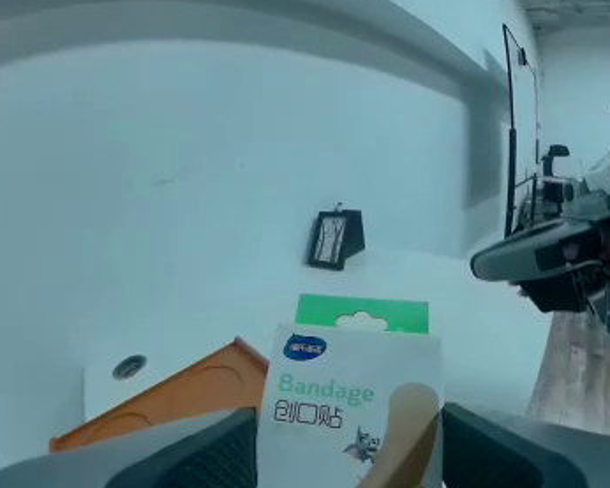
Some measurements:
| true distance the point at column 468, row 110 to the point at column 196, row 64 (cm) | 171.9 |
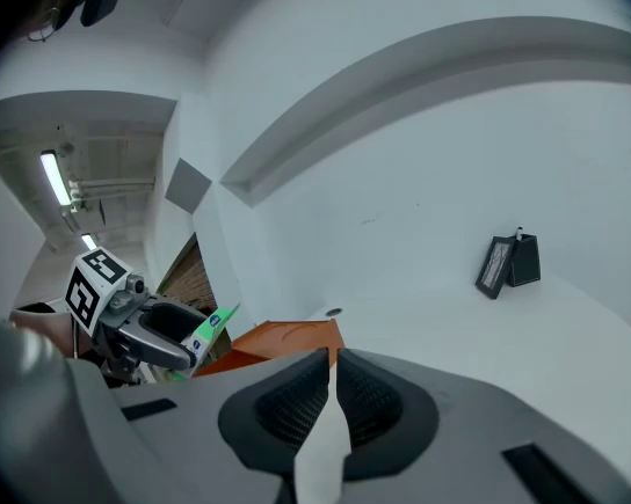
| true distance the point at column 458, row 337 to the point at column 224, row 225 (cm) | 108.5 |
